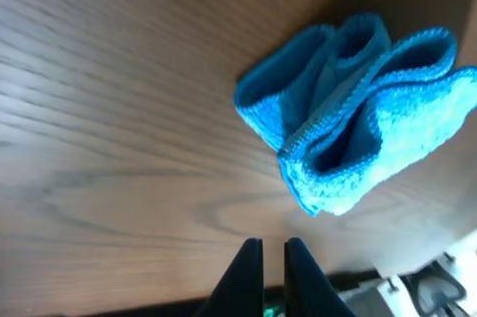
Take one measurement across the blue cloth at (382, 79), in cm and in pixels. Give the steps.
Real span ~ 8.6 cm
Edges: (277, 154), (450, 33)
Span in pixels = sqrt((450 - 277)**2 + (154 - 33)**2) = 211 px
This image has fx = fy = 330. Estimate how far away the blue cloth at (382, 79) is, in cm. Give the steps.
Depth = focal length * real span / span in pixels = 330 * 8.6 / 211 = 13.5 cm
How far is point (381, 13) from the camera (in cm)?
17.2
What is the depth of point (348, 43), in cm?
14.9
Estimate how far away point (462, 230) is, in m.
0.791
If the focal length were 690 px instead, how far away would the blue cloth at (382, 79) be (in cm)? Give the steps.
Depth = focal length * real span / span in pixels = 690 * 8.6 / 211 = 28.1 cm
